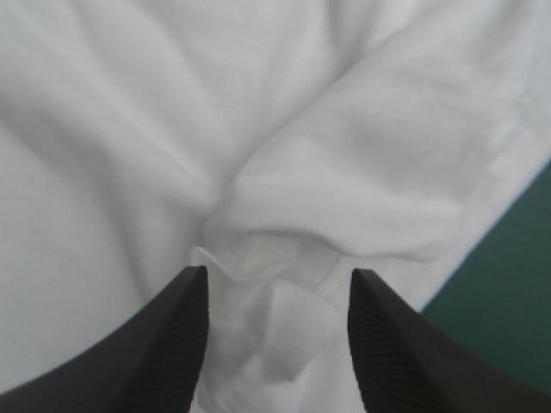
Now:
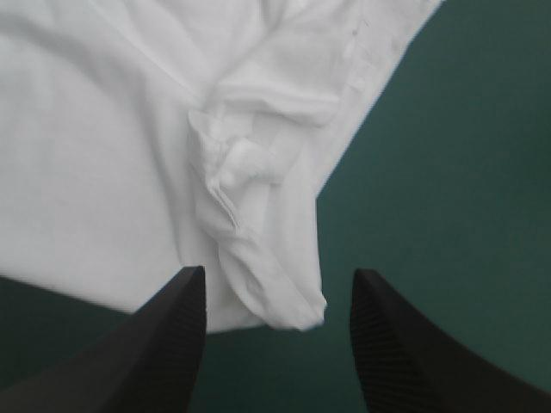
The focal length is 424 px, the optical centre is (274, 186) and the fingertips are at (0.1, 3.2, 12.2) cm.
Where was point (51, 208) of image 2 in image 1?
out of view
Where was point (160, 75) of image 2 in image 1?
[141, 148]
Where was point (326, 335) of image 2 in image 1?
out of view
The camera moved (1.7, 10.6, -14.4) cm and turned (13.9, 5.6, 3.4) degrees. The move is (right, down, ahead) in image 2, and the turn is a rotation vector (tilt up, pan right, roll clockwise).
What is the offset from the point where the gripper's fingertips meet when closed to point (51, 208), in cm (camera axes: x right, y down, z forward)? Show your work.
Same point in image 1: out of view, so can't triangulate
Estimated depth ≈ 29.8 cm
Right of the camera ≈ -15.5 cm
Down from the camera ≈ 1.5 cm
From the fingertips = (right, down, depth) − fingertips = (-15.5, 1.5, 29.8) − (0.1, 3.2, 12.2) = (-15.6, -1.7, 17.6) cm
Is that point where the fingertips would close? no
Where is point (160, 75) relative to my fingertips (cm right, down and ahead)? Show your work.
Same point in image 1: (141, 148)
Lens distortion: small
With the camera's turn undone = (141, 148) rotated by (-13.9, -5.6, -3.4) degrees = (93, 262)
Parallax in y = 262 − 75 = 187 px
Pixels from centre = 262 − 186 = 76 px
Depth = (focal length × move down − pixels from centre × move ahead) / parallax = (424 × 10.6 − 76 × (-14.4)) / 187 = (4494.4 − (-1094.4)) / 187 = 5588.8 / 187 = 29.9 cm
Right of the camera = (x − centre x) × depth / focal length = (160 − 274) × 29.9 / 424 = -8.0 cm
Down from the camera = (y − centre y) × depth / focal length = (75 − 186) × 29.9 / 424 = -7.8 cm
From the fingertips = (right, down, depth) − fingertips = (-8.0, -7.8, 29.9) − (0.1, 3.2, 12.2) = (-8.1, -11.0, 17.7) cm
Is that point where the fingertips would close? no
